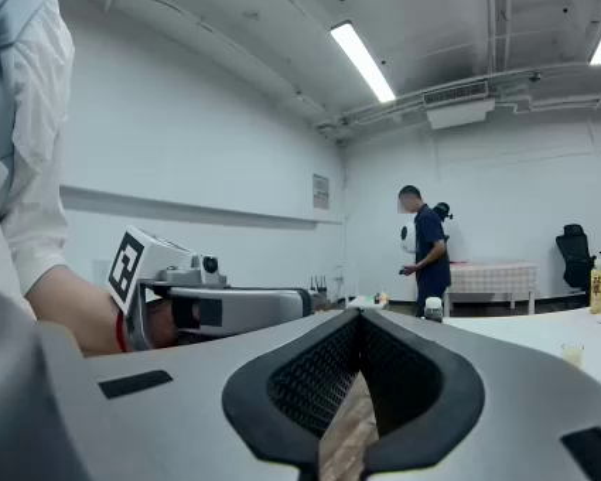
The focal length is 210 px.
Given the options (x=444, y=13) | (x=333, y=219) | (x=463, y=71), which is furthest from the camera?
(x=333, y=219)

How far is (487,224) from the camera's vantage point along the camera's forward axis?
7.365 feet

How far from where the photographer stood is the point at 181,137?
74.11 inches

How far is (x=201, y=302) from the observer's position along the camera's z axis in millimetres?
151

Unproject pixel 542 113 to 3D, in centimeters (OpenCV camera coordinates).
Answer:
(346.0, -178.5, 145.9)

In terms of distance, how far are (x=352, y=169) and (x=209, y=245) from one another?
276.5 centimetres

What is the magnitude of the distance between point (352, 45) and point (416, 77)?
4.965 feet

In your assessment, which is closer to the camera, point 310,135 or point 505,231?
point 505,231

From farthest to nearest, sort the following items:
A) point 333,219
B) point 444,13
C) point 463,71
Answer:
point 333,219, point 463,71, point 444,13

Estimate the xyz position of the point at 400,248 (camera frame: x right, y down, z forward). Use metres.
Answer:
(1.570, 0.162, 3.144)

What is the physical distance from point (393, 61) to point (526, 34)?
1.886 metres

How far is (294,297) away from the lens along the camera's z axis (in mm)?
150

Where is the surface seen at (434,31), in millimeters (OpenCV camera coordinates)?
(1343, -2314, 1346)

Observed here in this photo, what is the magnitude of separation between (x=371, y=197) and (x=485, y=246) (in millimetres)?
2023

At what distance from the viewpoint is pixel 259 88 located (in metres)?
2.413

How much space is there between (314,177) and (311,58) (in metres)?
1.701

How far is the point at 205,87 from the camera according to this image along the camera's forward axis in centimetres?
195.0

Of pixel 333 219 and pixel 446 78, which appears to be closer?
pixel 446 78

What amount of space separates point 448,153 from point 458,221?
1.100m

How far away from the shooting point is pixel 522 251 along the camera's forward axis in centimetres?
190.9

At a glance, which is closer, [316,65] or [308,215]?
[316,65]

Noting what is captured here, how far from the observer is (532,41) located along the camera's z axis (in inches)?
35.16

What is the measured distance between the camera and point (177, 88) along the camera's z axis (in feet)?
5.759
